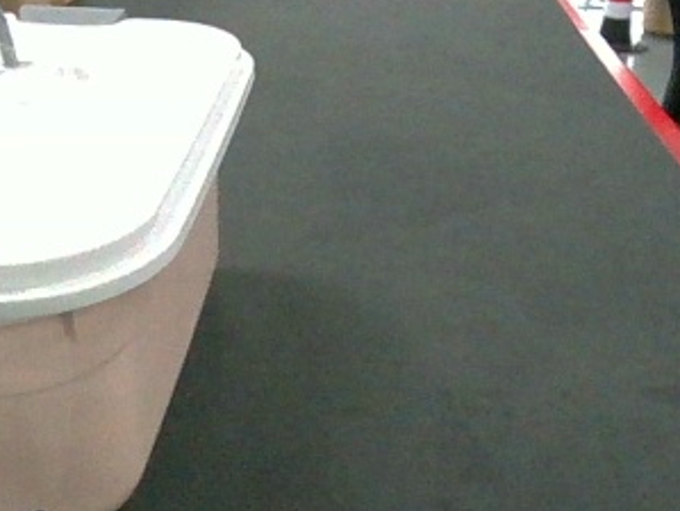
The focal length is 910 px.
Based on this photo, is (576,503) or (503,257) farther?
(503,257)

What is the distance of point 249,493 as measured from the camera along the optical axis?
1.402 feet

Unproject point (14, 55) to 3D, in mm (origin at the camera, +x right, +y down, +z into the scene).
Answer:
(-170, -104, 487)

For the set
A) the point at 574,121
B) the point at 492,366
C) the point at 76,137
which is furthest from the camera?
the point at 574,121

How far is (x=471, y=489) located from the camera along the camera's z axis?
1.416 feet

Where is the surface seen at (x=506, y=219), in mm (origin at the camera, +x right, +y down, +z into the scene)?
(129, -27, 722)

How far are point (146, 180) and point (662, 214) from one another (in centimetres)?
49.7

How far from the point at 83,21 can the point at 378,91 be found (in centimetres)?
48.8

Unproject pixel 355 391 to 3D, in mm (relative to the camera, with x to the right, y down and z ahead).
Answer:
(9, 77, 503)

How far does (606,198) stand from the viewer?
0.758 meters

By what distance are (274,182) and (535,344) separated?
309 millimetres

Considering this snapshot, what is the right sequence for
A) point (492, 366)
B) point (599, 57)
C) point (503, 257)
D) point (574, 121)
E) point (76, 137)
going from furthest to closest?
point (599, 57) → point (574, 121) → point (503, 257) → point (492, 366) → point (76, 137)

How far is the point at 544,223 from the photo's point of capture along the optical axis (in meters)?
0.714

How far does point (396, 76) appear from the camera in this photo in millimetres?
1066

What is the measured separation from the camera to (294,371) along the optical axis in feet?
1.711

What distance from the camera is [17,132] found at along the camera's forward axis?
0.405 m

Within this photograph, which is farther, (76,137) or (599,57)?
(599,57)

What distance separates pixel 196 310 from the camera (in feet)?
1.749

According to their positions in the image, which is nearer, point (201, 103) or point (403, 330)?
point (201, 103)

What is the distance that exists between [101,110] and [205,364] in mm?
162

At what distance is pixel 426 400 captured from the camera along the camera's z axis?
0.498 metres

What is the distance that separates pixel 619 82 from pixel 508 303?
1.818ft

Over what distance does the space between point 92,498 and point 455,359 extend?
23.7 cm
